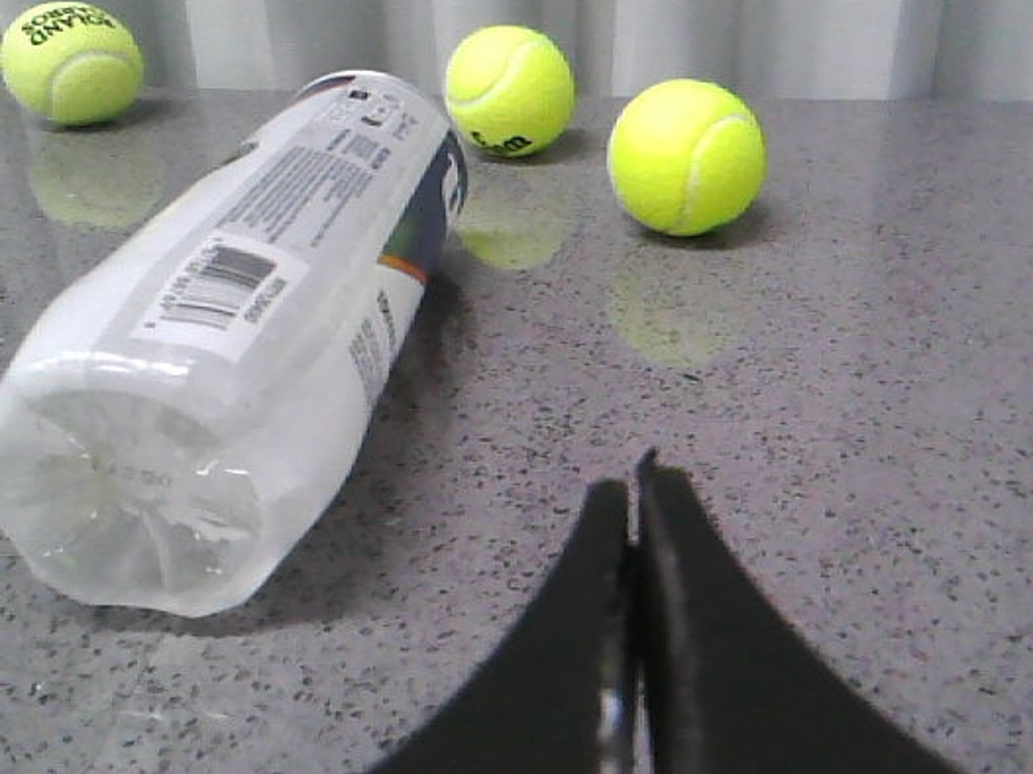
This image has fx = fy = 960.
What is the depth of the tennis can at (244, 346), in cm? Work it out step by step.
True span ≈ 7.1 cm
Edges: (120, 245), (362, 443)
Span in pixels = √((362 − 120)² + (443 − 245)²) = 313 px
Depth = focal length × true span ÷ span in pixels = 960 × 7.1 ÷ 313 = 21.8 cm
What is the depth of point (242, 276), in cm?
21.5
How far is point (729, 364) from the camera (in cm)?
31.8
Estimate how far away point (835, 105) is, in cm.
63.2
